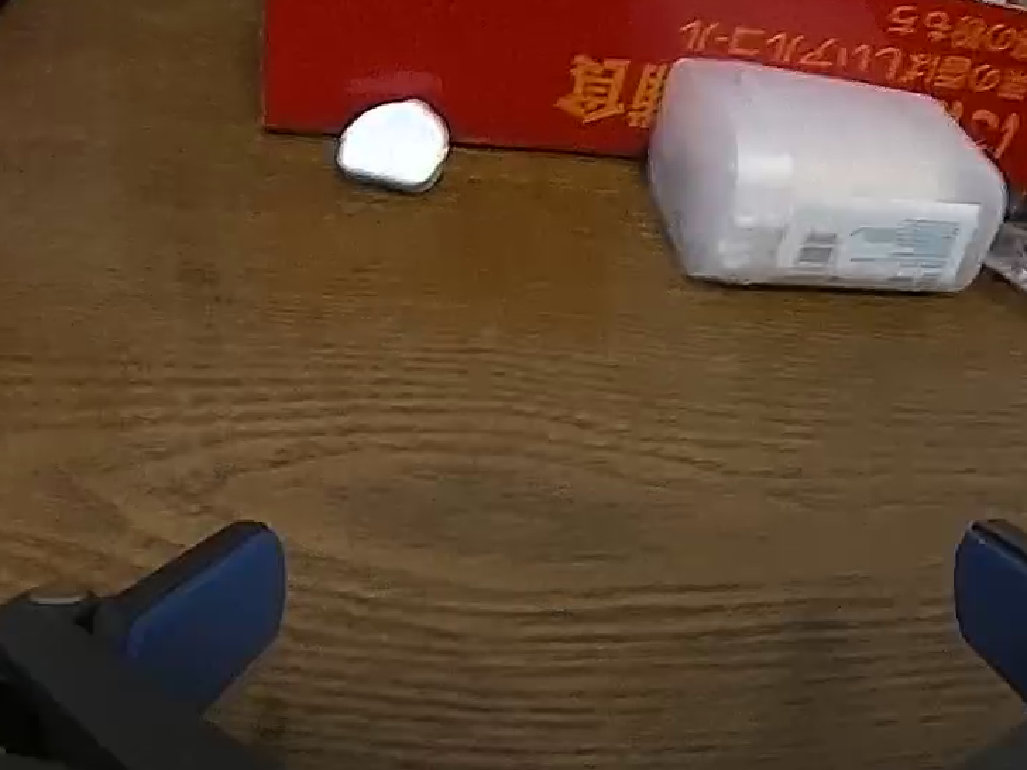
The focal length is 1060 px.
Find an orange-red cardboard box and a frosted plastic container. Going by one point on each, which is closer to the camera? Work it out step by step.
Orange-red cardboard box: pixel (552, 28), depth ≈ 28.8 cm
Frosted plastic container: pixel (779, 175), depth ≈ 25.6 cm
Comparison: 25.6 < 28.8
Closer to the camera: frosted plastic container
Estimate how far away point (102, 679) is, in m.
0.076
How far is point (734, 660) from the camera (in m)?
0.180
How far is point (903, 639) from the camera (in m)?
0.191
